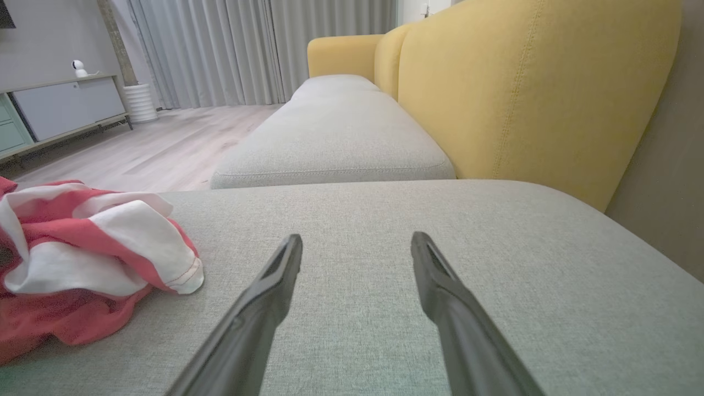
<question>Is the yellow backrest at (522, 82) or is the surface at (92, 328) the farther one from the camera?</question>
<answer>yellow backrest at (522, 82)</answer>
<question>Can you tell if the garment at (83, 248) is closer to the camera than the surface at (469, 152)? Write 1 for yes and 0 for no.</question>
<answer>1</answer>
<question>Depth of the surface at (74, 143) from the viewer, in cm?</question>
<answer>220.9</answer>
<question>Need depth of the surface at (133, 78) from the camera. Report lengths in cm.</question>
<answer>272.8</answer>
